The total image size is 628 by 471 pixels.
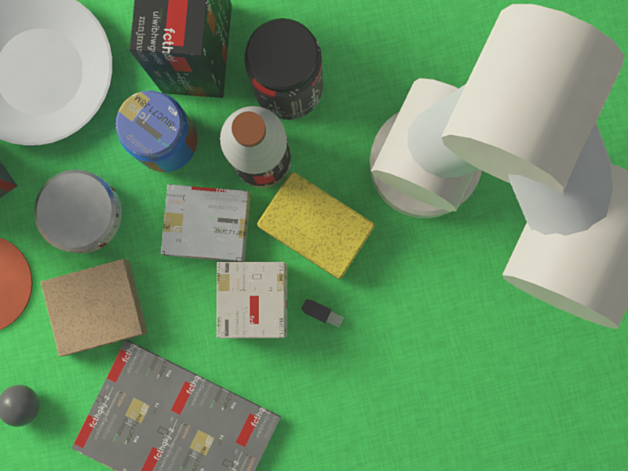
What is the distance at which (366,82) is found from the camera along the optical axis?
1032 millimetres

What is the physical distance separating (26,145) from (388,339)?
437 millimetres

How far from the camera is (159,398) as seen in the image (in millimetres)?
996

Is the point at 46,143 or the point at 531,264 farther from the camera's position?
the point at 46,143

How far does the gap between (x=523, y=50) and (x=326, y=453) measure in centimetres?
53.4

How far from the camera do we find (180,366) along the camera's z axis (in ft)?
3.313

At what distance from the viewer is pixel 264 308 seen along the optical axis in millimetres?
956

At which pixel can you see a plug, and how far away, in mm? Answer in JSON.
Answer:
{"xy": [321, 312], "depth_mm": 999}

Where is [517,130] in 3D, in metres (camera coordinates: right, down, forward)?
(0.126, -0.065, 0.597)

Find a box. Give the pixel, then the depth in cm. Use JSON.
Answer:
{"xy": [206, 223], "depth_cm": 99.4}

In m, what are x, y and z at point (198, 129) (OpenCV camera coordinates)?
(-0.122, -0.113, 1.031)

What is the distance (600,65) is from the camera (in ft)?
1.993

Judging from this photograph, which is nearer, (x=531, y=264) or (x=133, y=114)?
(x=531, y=264)

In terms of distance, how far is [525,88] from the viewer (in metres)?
0.600

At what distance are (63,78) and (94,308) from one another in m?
0.251

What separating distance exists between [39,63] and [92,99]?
0.075 meters

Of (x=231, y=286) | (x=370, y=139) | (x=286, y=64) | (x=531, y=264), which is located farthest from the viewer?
(x=370, y=139)

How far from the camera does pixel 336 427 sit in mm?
1003

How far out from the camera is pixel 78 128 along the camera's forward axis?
1009mm
